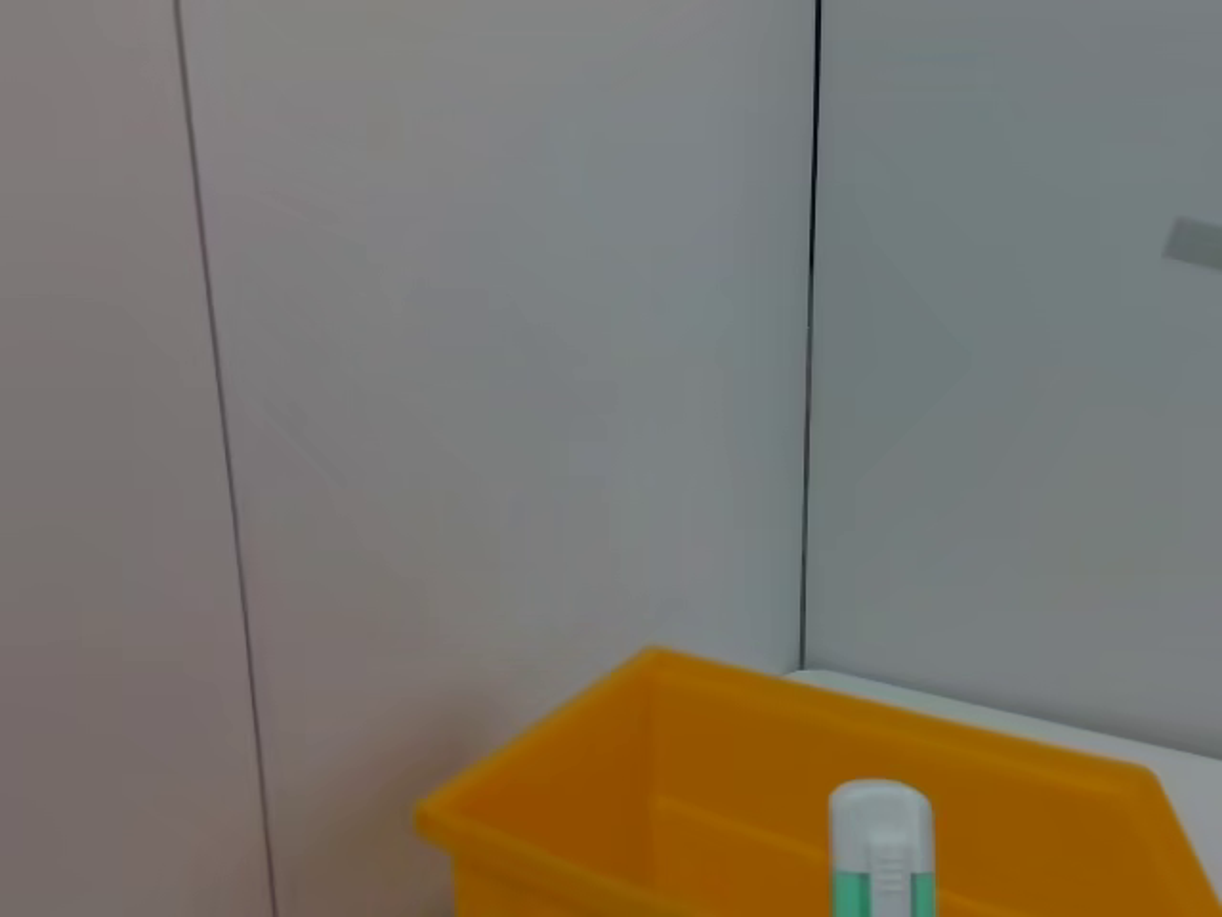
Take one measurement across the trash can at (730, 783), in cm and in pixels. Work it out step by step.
Actual span ≈ 21.8 cm
Endpoints: (447, 783), (1159, 783)
Apparent span = 1159 − 447 = 712 px
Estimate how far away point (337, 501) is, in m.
0.40
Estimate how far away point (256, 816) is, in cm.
39.6
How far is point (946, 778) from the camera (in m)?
0.39
